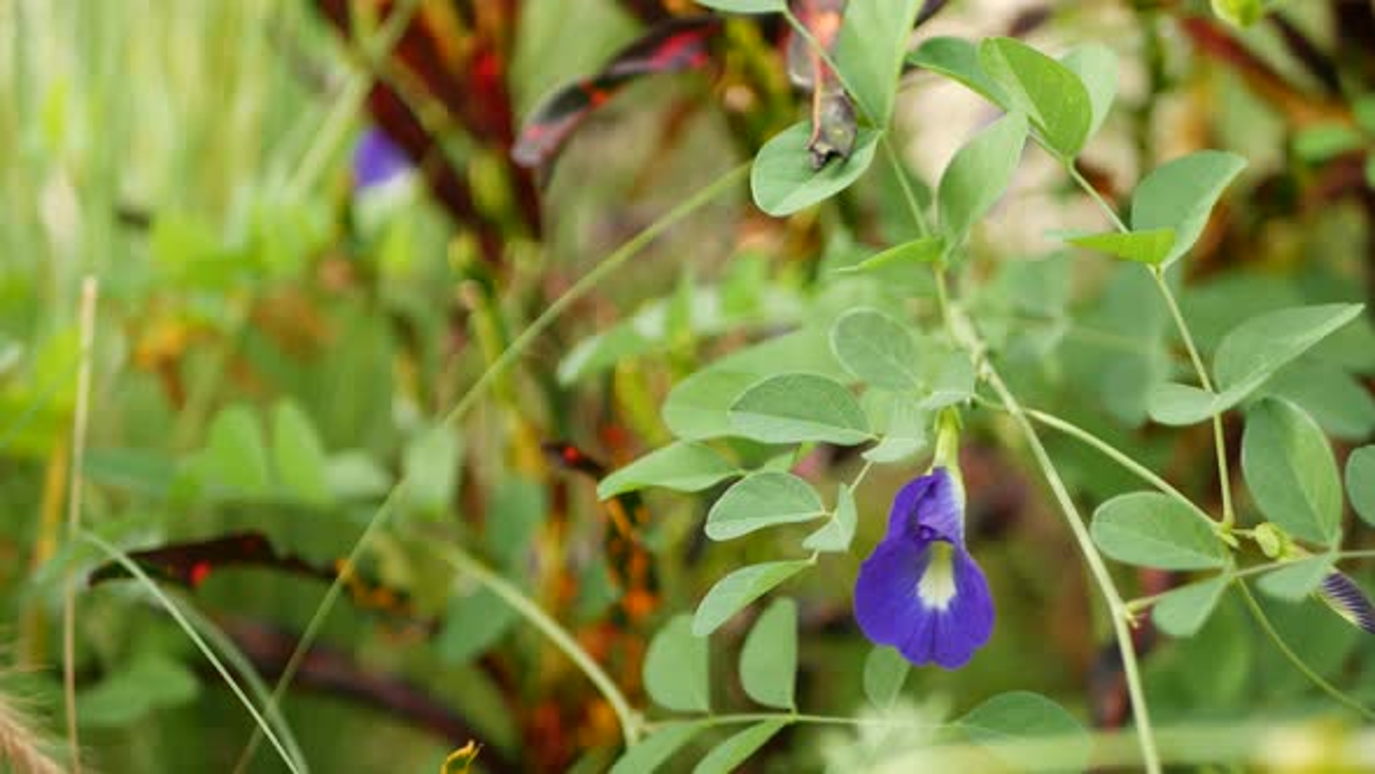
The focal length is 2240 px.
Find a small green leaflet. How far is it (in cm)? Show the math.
Location: (1292, 472)
Endpoints: (1261, 402), (1327, 544)
Span in pixels = sqrt((1327 - 1261)^2 + (544 - 402)^2) = 157 px
True span ≈ 3.2 cm
Distance = focal length * true span / span in pixels = 2240 * 3.2 / 157 = 45.7 cm
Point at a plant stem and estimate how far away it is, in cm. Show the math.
Location: (1187, 341)
Endpoints: (1070, 164), (1234, 523)
Span in pixels = sqrt((1234 - 1070)^2 + (523 - 164)^2) = 395 px
True span ≈ 7.8 cm
Distance = focal length * true span / span in pixels = 2240 * 7.8 / 395 = 44.2 cm
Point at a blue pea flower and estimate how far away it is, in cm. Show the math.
Location: (926, 579)
Endpoints: (921, 476), (928, 663)
Span in pixels = sqrt((928 - 921)^2 + (663 - 476)^2) = 187 px
True span ≈ 3.9 cm
Distance = focal length * true span / span in pixels = 2240 * 3.9 / 187 = 46.7 cm
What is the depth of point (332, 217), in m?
0.706
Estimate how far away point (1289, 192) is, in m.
0.686
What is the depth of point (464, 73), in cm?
68.3
